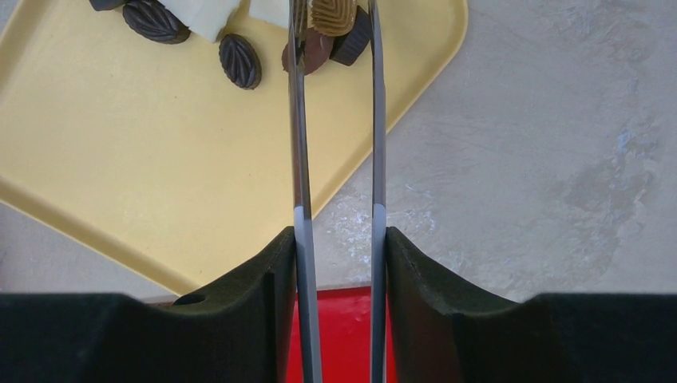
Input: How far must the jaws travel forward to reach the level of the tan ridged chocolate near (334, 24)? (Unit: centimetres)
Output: 12.4 cm
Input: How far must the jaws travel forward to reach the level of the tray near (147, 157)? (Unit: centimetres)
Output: 9.5 cm
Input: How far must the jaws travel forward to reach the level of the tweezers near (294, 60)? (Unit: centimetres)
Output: 4.7 cm
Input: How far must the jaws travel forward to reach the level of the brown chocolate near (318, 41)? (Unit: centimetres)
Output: 13.0 cm
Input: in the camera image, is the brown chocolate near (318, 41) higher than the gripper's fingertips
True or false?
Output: True
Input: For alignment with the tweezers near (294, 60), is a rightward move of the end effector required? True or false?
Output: False
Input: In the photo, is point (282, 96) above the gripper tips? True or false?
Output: True
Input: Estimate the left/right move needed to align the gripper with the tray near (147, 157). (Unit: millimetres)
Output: 140 mm to the left
